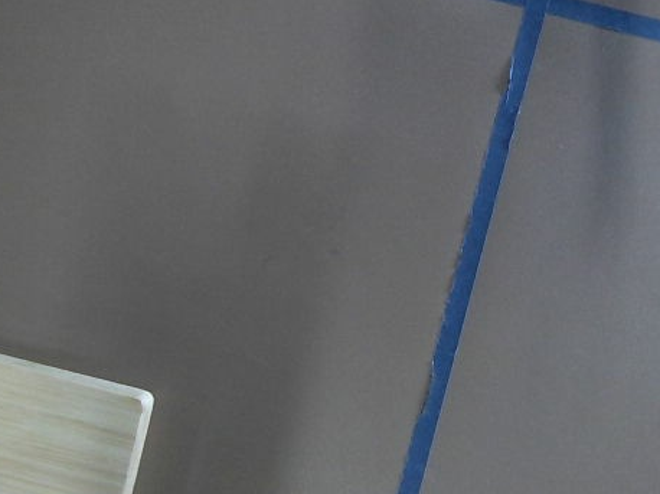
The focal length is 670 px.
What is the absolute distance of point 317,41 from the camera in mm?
318

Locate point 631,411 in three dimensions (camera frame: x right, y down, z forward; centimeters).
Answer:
(14.4, 7.8, 31.3)

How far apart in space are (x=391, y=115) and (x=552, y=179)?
82 millimetres

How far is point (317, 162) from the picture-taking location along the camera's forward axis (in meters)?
0.32

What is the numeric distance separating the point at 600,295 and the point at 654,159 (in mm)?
70

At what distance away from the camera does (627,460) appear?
0.31m

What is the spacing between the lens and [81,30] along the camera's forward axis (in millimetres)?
322

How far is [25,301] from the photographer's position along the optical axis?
1.059ft

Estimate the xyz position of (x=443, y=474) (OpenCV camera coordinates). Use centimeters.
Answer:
(5.4, 10.9, 31.6)

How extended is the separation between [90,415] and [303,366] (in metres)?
0.10

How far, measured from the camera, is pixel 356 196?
31.7 cm

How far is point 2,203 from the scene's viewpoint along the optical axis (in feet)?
1.06

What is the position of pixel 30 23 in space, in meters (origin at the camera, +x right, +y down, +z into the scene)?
(-0.143, -0.107, 0.323)

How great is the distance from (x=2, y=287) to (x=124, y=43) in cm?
13.0

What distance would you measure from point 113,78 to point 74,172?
0.159ft

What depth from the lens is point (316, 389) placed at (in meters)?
0.32

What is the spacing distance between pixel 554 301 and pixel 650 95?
108 millimetres

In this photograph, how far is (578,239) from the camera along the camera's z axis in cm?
31.3
